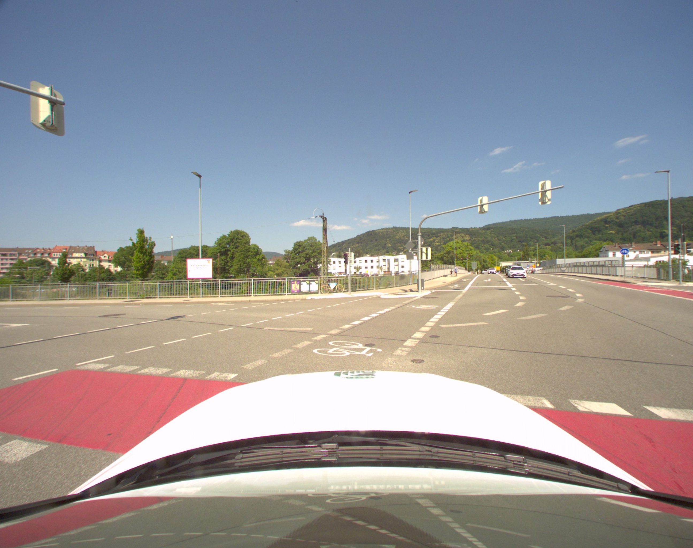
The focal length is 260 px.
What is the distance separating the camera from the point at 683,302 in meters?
10.7

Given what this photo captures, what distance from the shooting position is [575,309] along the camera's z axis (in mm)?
9212

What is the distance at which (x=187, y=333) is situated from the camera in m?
7.22

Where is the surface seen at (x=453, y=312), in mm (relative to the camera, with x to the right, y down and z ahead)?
(3669, 1420, 9343)

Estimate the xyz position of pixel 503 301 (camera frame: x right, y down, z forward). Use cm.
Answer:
(695, 133, 1186)

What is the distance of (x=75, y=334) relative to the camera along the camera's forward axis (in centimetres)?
758

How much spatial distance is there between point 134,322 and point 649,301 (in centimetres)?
2032

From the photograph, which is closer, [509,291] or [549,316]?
[549,316]

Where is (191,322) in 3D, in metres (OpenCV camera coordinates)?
(-5.41, 1.67, 8.78)

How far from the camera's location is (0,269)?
22.7m

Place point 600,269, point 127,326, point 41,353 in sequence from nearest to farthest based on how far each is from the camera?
point 41,353
point 127,326
point 600,269

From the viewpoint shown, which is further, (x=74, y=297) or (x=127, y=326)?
(x=74, y=297)

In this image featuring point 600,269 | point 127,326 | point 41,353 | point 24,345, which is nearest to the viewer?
point 41,353

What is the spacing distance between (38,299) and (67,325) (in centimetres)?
1942

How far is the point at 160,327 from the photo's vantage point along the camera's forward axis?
26.8 ft

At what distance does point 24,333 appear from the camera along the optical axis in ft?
26.1

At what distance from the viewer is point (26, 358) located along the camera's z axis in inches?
206

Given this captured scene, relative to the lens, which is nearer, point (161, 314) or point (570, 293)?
point (161, 314)

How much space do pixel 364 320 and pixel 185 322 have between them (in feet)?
20.3

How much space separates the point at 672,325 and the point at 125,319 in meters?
16.9

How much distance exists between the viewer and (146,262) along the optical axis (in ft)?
69.1

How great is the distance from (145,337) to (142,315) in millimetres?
5360

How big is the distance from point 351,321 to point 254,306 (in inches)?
292
